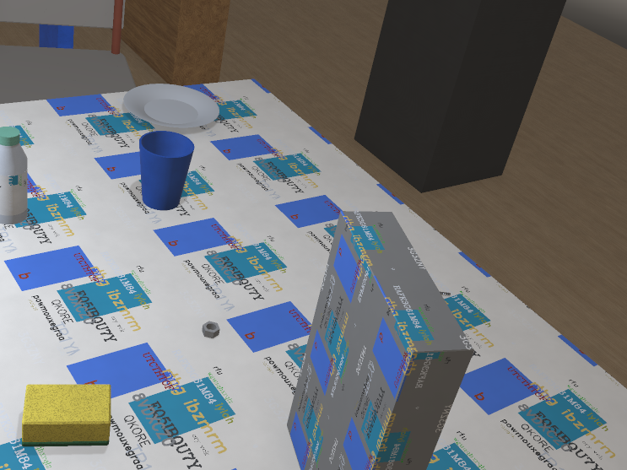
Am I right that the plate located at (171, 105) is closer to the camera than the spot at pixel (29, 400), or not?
No
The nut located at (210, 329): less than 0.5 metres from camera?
No
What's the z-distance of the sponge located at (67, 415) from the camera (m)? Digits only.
0.852
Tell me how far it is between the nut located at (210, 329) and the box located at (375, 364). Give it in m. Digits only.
0.397
